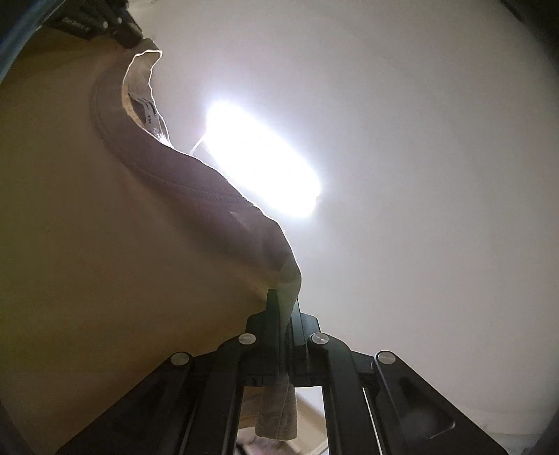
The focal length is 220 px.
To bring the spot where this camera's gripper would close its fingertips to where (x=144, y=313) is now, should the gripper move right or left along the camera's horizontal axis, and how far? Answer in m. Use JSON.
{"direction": "left", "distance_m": 0.068}

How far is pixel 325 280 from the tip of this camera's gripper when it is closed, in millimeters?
773

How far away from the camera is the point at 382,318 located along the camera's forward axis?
716 mm

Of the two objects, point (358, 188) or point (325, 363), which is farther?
point (358, 188)

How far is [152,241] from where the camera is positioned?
9.7cm

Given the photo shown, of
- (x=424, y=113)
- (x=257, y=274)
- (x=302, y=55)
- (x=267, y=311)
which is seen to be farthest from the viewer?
(x=302, y=55)

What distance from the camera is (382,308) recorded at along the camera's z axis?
703mm

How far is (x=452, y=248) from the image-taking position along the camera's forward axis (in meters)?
0.469

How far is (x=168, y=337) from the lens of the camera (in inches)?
3.53

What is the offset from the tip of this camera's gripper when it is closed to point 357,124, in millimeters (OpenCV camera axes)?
(213, -360, 384)

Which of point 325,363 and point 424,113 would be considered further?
point 424,113

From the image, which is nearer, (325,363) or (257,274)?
(325,363)

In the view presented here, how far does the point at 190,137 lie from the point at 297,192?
63.0 centimetres

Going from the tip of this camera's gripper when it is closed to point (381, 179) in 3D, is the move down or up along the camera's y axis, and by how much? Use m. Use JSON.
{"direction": "up", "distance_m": 0.208}

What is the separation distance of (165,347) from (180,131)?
116.1cm

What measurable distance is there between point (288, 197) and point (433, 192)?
1.588 ft

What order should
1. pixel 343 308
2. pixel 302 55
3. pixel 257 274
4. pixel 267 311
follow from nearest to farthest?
pixel 267 311 < pixel 257 274 < pixel 302 55 < pixel 343 308

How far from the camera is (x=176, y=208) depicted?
4.15 inches

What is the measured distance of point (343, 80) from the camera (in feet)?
1.530

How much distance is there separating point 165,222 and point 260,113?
69.0cm

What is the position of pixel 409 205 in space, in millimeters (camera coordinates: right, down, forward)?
(360, -97, 522)

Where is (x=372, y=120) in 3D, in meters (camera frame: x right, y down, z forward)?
(0.251, -0.325, 0.485)

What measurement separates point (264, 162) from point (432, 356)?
3.142 feet

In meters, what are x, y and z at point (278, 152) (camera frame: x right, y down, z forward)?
(-0.008, -0.297, 0.687)

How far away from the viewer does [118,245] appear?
84 millimetres

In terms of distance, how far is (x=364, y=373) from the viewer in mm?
61

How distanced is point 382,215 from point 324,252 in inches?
11.27
